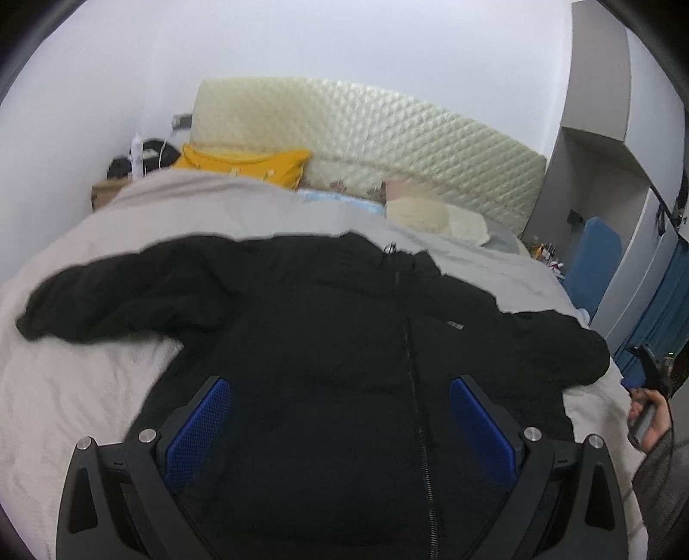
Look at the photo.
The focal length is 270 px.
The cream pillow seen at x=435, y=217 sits 887 millimetres from the camera.
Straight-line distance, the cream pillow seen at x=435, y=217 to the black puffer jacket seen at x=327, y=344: 755 millimetres.
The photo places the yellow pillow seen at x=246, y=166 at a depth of 933 millimetres.
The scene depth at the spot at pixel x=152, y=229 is 537 millimetres.
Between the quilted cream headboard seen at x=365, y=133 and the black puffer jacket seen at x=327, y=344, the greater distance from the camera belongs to the quilted cream headboard.
